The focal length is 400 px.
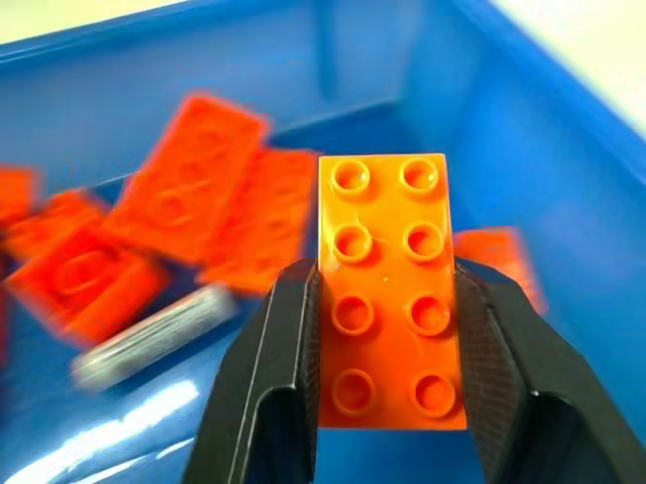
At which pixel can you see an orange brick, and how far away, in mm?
(389, 287), 86 mm

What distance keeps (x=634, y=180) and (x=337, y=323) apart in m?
0.078

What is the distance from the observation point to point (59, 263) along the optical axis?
0.129 m

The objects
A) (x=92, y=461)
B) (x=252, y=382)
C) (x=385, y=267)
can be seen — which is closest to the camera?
(x=252, y=382)

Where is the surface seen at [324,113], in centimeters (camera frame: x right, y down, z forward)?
(0.3, -5.9, 18.2)

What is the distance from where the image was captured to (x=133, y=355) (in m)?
0.125

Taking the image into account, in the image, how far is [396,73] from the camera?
0.174 meters

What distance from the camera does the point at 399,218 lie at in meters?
0.090

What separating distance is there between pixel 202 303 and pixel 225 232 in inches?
1.01

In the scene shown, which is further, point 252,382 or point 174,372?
point 174,372

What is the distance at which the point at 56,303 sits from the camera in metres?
0.123

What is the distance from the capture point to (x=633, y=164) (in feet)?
0.301

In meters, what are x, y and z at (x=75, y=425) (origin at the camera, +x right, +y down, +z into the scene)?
(-0.078, 0.059, 0.127)

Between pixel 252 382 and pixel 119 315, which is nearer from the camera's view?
pixel 252 382

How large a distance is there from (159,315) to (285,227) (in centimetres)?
5.1

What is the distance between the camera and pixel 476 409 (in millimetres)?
70

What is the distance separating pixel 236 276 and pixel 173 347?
3.1cm

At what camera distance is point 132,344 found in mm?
125
